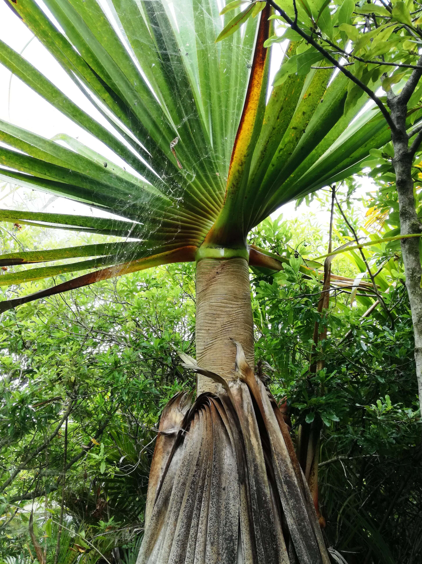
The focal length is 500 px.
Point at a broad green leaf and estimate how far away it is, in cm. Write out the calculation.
Pixel: (235, 23)
Edge pixels: (216, 42), (253, 5)
Size in pixels = sqrt((253 - 216)^2 + (42 - 5)^2) = 52 px
Real size: about 10.7 cm
Depth = focal length * real size / size in pixels = 500 * 10.7 / 52 = 102.9 cm
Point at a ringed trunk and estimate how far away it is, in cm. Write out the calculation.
Pixel: (222, 318)
Edge pixels: (214, 391), (225, 260)
Size in pixels = sqrt((225 - 214)^2 + (391 - 260)^2) = 131 px
Real size: about 39.4 cm
Depth = focal length * real size / size in pixels = 500 * 39.4 / 131 = 150.4 cm
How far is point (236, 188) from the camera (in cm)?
137.2
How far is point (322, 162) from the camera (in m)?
1.586
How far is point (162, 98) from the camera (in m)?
1.580
